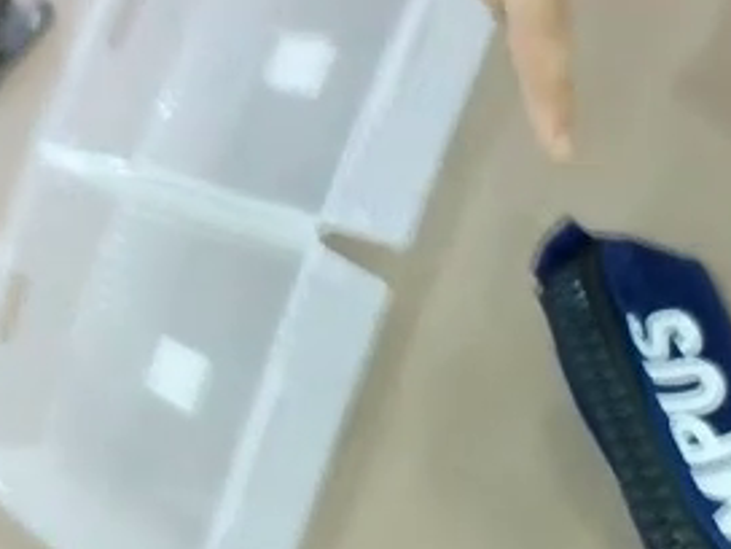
Q1. From where the camera is, is pixel x=501, y=100 the more distant one compared to pixel x=571, y=275? Yes or no?
A1. Yes.

Q2. Between pixel x=286, y=65 and pixel x=313, y=117, what's the distance (cm)? A rough figure will do. Answer in a sentence.
A2. Measured in 3D, the distance from pixel x=286, y=65 to pixel x=313, y=117 is 5 cm.

Q3. Pixel x=501, y=100 from pixel x=600, y=41, distance (cm)? A rough figure will do. Answer in a sentence.
A3. In the real scene, pixel x=501, y=100 and pixel x=600, y=41 are separated by 6 cm, point to point.

Q4. Please determine whether pixel x=528, y=122 is closer to the camera than pixel x=286, y=65. Yes or no?
A4. Yes.

